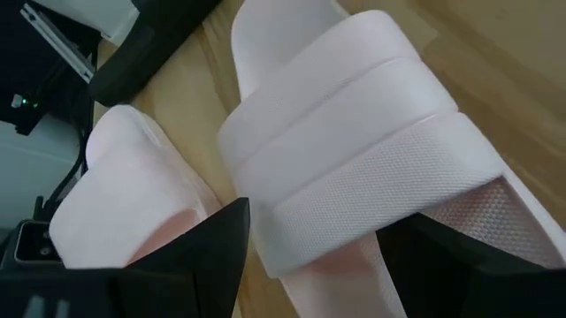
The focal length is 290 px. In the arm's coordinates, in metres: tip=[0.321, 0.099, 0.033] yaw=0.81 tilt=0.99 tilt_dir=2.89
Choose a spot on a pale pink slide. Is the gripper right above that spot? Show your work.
Pale pink slide: at (355, 150)
Going straight down, the gripper lands at: (316, 208)
Gap right in the picture ~ 0.021 m
Gap up in the picture ~ 0.016 m
Picture right, in the arm's axes = (cos(yaw), sin(yaw)) = (cos(0.81), sin(0.81)) = (0.689, 0.724)
Picture up, in the arm's axes = (-sin(yaw), cos(yaw)) = (-0.724, 0.689)
Move = gap right * picture right + gap up * picture up = 0.021 * (0.689, 0.724) + 0.016 * (-0.724, 0.689) = (0.003, 0.026) m
Goal = tip + move = (0.321, 0.099) + (0.003, 0.026) = (0.324, 0.125) m
Distance to move = sqrt(0.003**2 + 0.026**2) = 0.026 m
Lined up (within 0.02 m)? 0.026 >= 0.02, so no
